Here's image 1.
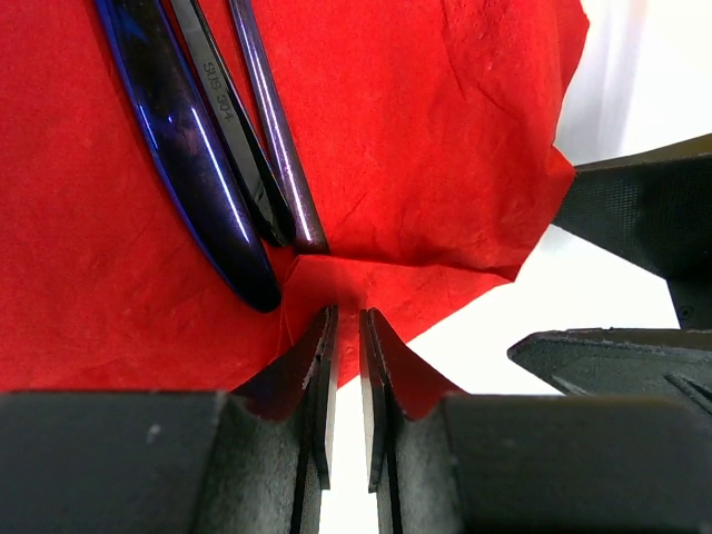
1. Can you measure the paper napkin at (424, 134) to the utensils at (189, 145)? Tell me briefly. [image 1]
Looks like 74mm.
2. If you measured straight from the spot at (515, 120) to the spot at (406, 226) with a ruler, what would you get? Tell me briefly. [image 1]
About 52mm, straight-line.
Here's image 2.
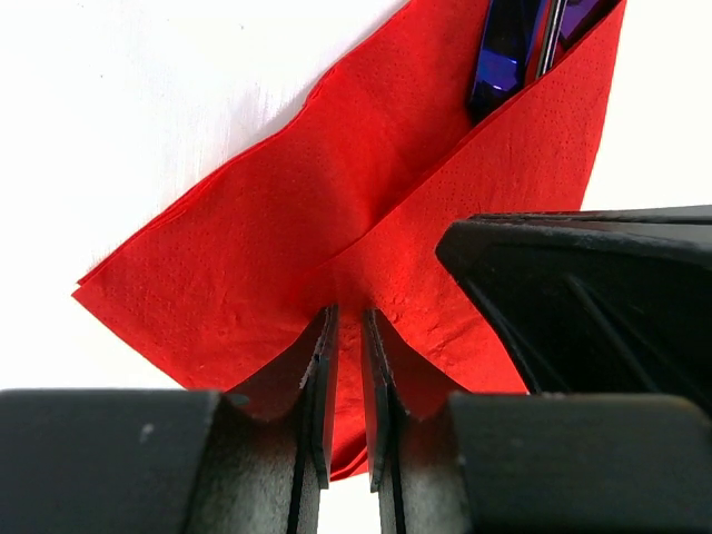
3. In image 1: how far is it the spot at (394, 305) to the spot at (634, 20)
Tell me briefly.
About 153mm.
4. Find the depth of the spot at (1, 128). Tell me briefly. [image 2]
Roughly 106mm.
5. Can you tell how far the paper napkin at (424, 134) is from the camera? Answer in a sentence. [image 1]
I'd say 142mm.
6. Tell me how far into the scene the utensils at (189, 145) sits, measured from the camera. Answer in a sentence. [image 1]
It's roughly 105mm from the lens.
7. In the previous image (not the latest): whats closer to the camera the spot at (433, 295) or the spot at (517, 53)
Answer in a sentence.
That's the spot at (517, 53).
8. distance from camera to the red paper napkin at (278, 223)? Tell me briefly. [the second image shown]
Depth: 133mm.
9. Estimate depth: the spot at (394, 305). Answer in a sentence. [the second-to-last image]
It's roughly 157mm from the lens.
